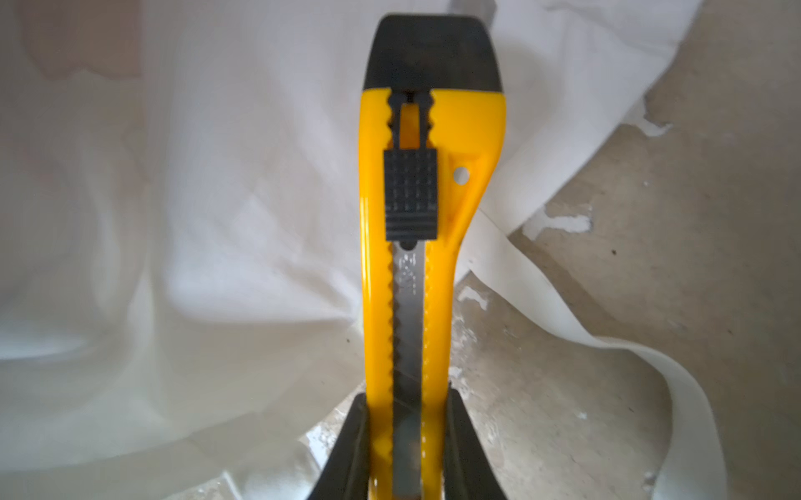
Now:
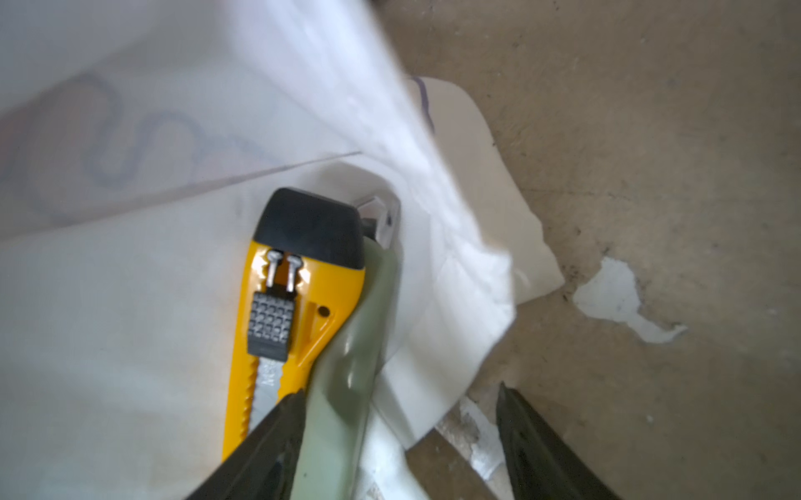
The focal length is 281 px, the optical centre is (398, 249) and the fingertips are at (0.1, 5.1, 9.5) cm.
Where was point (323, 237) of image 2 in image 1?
[451, 58]
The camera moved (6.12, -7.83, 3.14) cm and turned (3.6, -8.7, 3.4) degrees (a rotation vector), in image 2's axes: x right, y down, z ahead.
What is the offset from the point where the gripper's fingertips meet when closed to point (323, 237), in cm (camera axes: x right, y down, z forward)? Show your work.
Match in image 1: (451, 58)
Lens distortion: small, but non-square pixels can throw off triangulation
Depth by eye ≈ 9.6 cm
Right of the camera = (x − centre x) × depth ÷ focal length = (323 − 398) × 9.6 ÷ 281 = -2.6 cm
Down from the camera = (y − centre y) × depth ÷ focal length = (237 − 249) × 9.6 ÷ 281 = -0.4 cm
From the fingertips = (right, down, depth) − fingertips = (-2.6, -0.4, 9.6) − (0.1, 5.1, 9.5) = (-2.7, -5.5, 0.1) cm
Between the fingers? no
